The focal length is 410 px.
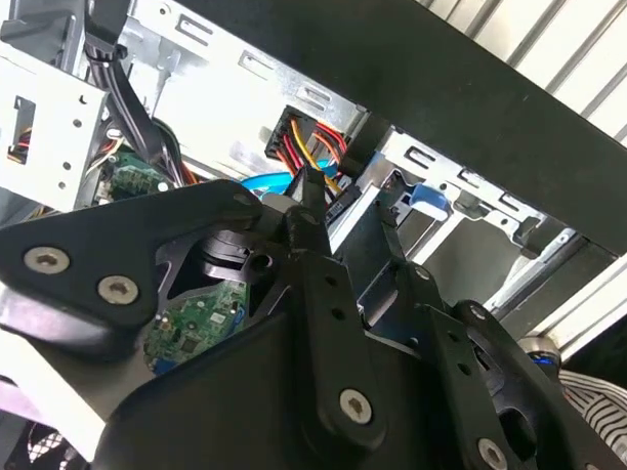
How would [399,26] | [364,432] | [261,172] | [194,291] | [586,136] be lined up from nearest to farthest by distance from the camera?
[364,432] < [194,291] < [399,26] < [586,136] < [261,172]

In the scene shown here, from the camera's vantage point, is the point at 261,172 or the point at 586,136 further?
the point at 261,172

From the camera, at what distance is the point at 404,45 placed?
0.421 ft

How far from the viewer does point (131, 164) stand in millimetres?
320

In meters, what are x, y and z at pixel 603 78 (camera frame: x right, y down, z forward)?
(0.223, -0.120, 0.306)

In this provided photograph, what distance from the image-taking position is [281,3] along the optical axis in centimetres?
12.1

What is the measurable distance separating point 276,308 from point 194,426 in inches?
1.56

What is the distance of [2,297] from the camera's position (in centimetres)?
6.1

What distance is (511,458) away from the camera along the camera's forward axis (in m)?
0.068

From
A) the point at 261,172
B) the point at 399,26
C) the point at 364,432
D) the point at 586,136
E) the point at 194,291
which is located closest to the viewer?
the point at 364,432

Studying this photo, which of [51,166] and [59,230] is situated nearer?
[59,230]

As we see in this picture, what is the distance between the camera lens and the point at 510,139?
14.6 centimetres

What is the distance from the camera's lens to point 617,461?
0.267 feet

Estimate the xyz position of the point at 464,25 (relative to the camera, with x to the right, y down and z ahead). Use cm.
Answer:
(10.8, -15.0, 28.6)

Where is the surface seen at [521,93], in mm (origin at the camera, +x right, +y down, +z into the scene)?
(71, -48, 137)

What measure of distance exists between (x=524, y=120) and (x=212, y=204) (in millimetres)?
112

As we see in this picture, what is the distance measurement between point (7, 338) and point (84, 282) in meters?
0.014

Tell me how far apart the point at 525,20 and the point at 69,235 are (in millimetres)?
325

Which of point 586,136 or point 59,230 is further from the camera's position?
point 586,136

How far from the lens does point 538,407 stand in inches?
3.58

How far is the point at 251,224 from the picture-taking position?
0.107 meters

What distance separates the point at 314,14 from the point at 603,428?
87.1cm

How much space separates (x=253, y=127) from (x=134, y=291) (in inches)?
10.68
